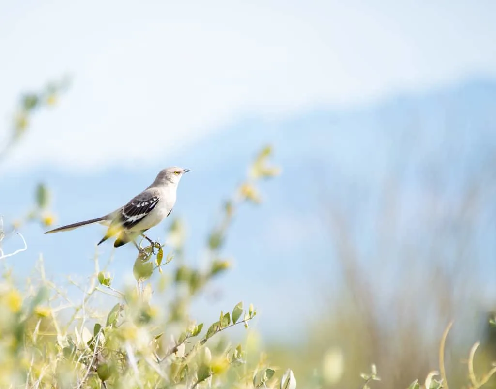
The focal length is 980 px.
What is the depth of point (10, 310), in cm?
76.5
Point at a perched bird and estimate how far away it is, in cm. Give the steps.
Position in the image: (139, 210)
Endpoints: (44, 232), (190, 170)
Apparent size = √((190 − 44)² + (232 − 170)²) = 159 px
Physical size ≈ 24.0 cm
Depth = focal length × physical size ÷ apparent size = 980 × 24.0 ÷ 159 = 147.9 cm
